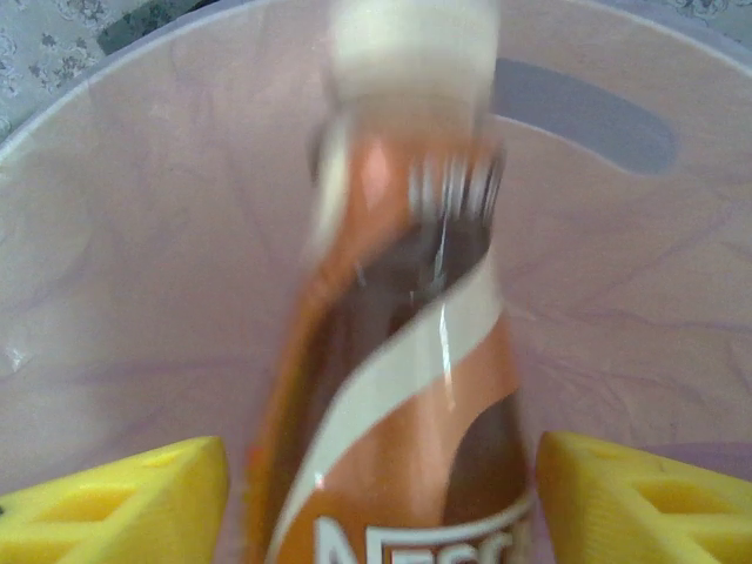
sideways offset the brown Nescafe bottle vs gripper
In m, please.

Right: 0.001 metres.

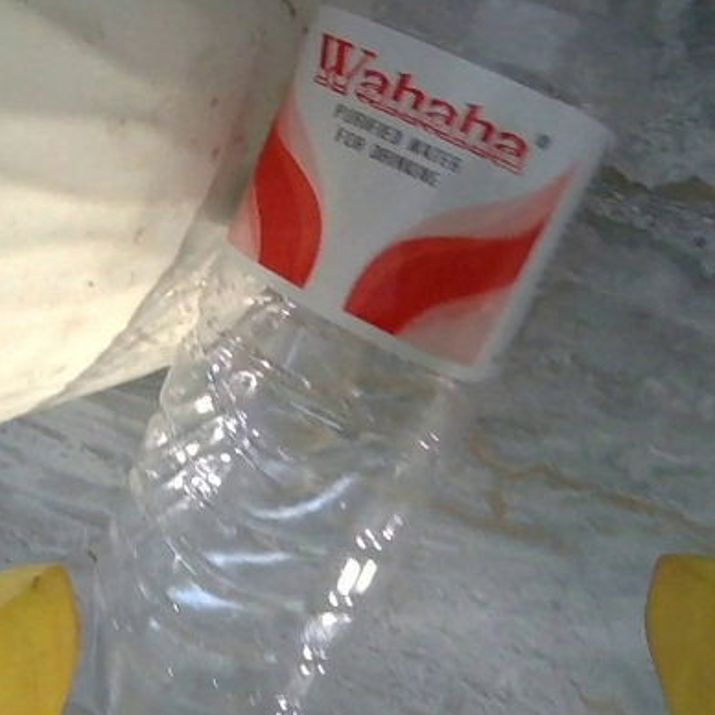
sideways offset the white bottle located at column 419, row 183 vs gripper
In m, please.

Right: 0.010 metres.

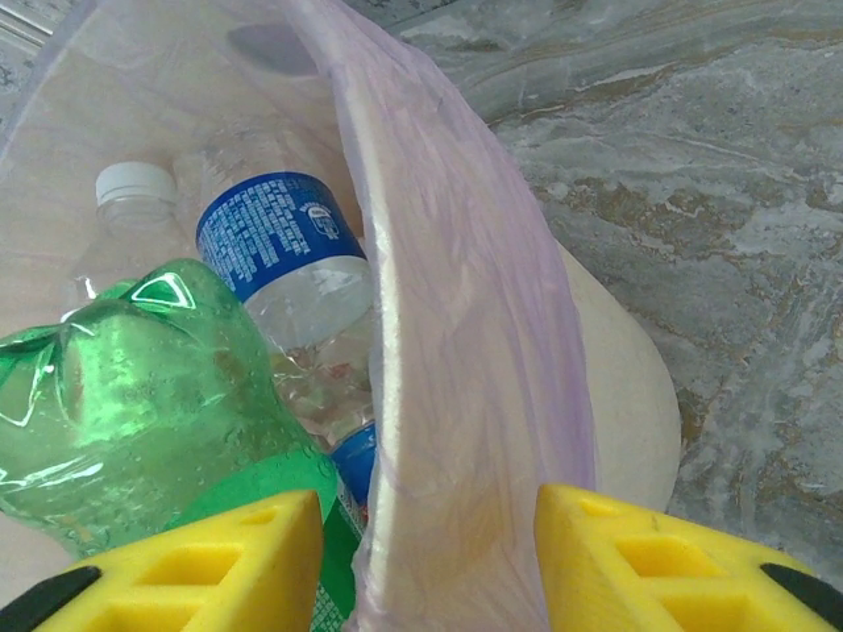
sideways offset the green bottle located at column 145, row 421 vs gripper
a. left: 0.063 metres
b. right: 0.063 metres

a

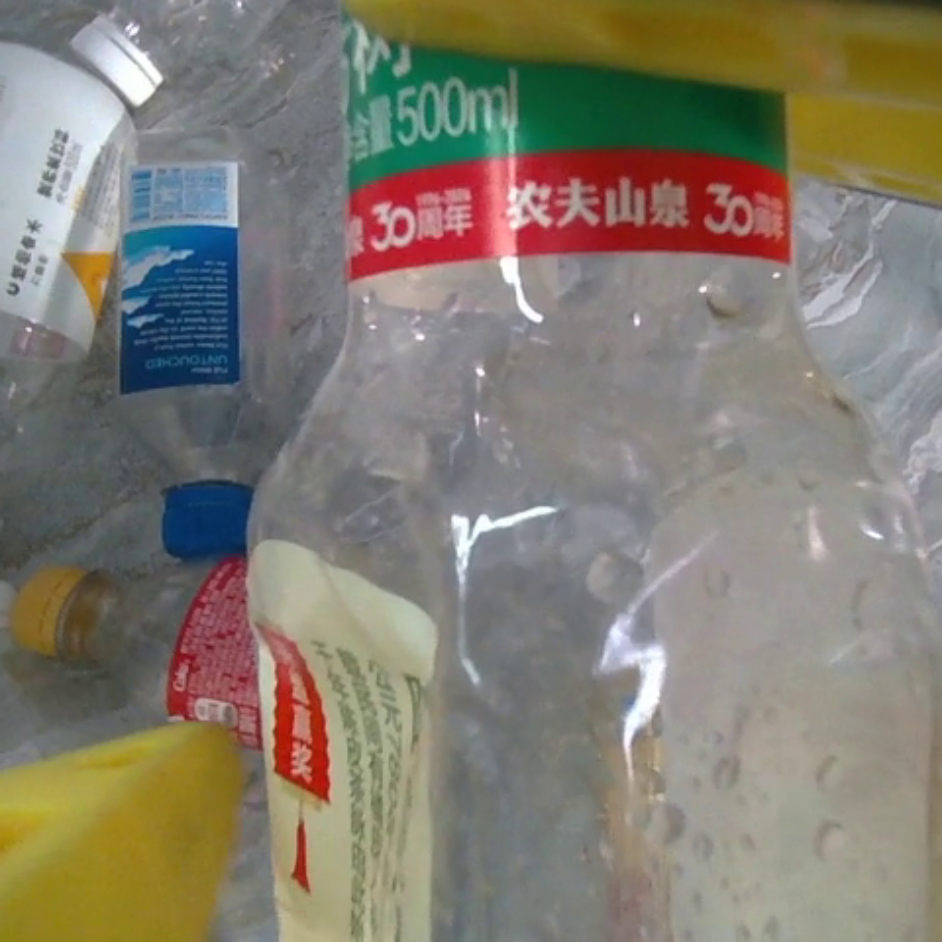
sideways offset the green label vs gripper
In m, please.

Left: 0.012 metres.

